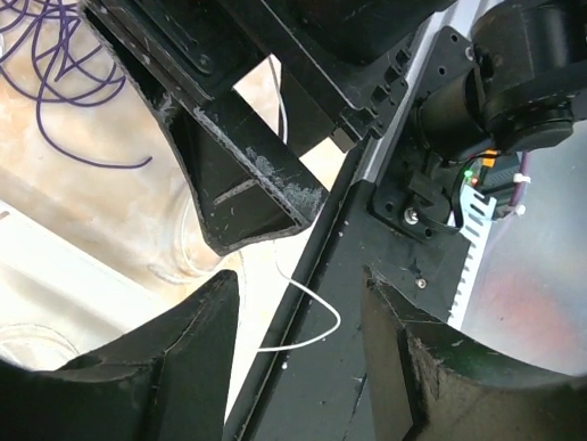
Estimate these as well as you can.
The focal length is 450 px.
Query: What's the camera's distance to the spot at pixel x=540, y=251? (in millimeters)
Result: 408 millimeters
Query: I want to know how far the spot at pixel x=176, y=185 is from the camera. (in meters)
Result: 0.290 meters
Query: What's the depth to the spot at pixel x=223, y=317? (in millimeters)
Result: 119 millimeters
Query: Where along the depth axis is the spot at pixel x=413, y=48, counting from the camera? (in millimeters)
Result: 386 millimeters
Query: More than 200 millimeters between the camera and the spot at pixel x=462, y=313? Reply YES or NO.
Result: YES
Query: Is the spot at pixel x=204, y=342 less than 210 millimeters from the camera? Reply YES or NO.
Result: YES
